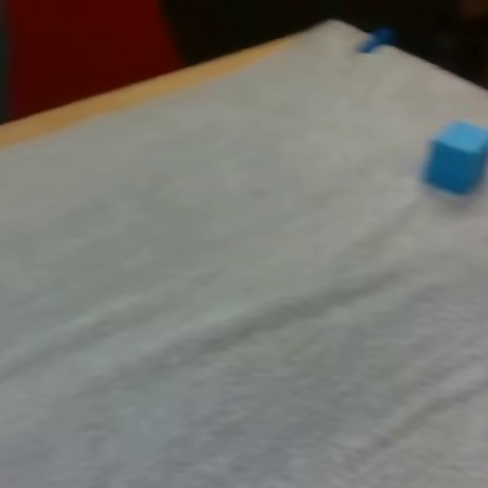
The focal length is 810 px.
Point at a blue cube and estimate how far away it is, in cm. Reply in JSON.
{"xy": [463, 147], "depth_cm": 62.4}
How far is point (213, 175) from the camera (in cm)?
64.6
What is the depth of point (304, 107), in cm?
72.6
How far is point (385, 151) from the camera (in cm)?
67.5
